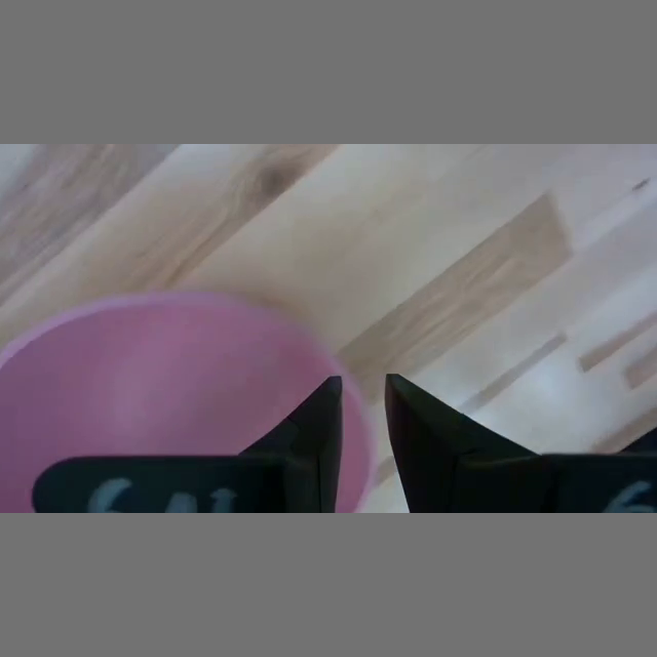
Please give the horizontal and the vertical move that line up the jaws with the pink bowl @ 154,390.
4.3 inches left, 1.5 inches down
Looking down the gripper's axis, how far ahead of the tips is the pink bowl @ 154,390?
2.6 inches
